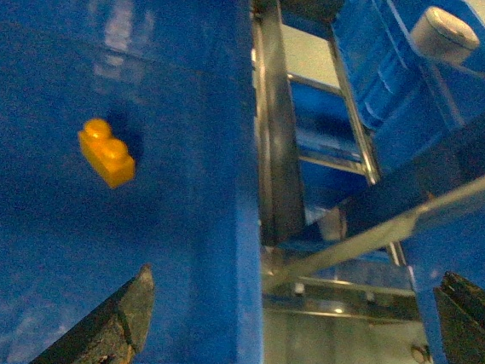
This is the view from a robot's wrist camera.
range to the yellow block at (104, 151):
14.3 inches
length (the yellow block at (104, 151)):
2.9 inches
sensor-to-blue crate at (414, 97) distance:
21.8 inches
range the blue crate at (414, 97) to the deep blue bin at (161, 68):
15.6 inches
